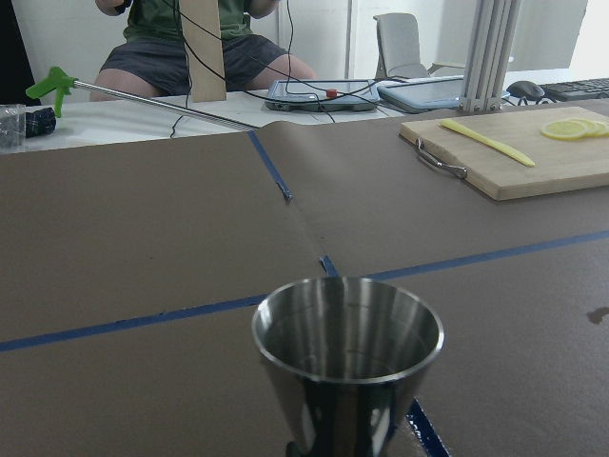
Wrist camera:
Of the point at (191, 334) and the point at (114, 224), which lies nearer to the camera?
point at (191, 334)
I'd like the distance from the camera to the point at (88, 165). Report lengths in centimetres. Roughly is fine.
56
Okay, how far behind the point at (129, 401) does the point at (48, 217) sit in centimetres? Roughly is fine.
19
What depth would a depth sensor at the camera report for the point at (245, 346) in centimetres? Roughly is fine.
30
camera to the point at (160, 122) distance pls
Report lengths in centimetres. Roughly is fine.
106
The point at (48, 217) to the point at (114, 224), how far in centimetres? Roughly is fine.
7
